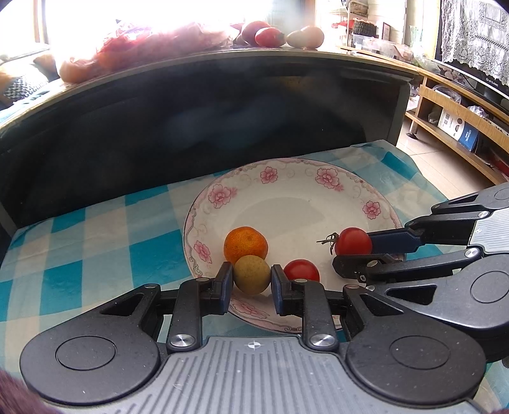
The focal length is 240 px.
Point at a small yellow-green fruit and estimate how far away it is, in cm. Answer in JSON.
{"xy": [251, 273], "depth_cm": 13.9}
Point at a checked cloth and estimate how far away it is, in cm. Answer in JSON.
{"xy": [95, 239], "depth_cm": 20.8}
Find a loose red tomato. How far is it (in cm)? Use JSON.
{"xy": [301, 270], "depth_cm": 15.3}
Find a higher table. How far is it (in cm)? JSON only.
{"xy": [222, 111], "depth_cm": 22.6}
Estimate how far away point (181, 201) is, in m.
0.24
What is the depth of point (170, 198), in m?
0.25
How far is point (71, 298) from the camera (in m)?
0.16
